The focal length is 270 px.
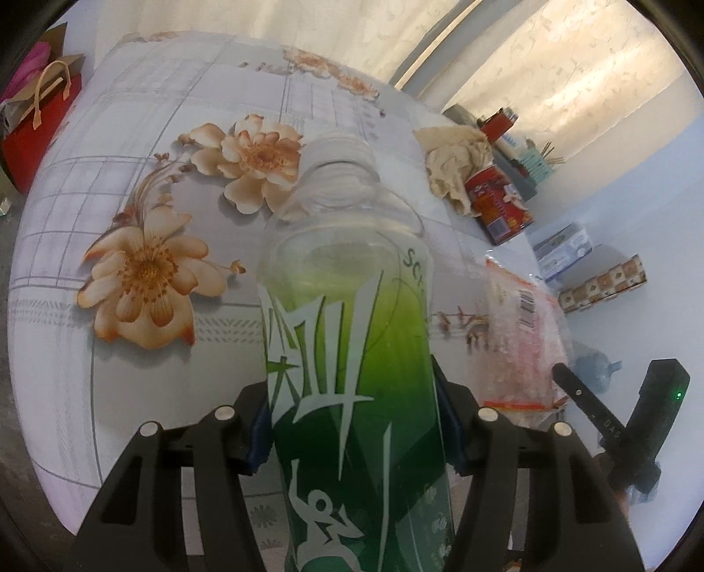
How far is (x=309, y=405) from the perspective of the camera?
0.240 ft

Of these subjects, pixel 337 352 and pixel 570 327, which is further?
pixel 570 327

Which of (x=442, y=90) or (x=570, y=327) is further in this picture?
(x=570, y=327)

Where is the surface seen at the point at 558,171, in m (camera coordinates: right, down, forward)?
(1.127, -0.684, 1.042)

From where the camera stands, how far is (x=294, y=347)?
0.08m

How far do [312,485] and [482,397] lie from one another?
19.6cm

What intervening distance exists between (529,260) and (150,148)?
52.6 centimetres

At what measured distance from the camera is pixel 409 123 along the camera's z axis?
0.35 meters

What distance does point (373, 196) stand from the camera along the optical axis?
97 mm

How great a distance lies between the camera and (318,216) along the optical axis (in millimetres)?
91

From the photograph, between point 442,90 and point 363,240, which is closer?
point 363,240

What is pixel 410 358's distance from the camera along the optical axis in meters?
0.08

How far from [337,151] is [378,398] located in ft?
0.34

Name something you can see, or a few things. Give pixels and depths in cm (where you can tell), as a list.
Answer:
- red bag (39,127)
- floral table (131,176)
- green label (353,351): 7.6 cm

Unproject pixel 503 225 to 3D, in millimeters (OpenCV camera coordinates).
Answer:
(187, -87, 290)

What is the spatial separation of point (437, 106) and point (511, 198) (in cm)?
91.2

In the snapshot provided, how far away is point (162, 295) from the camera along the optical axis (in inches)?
4.70

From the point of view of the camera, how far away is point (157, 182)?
136 mm
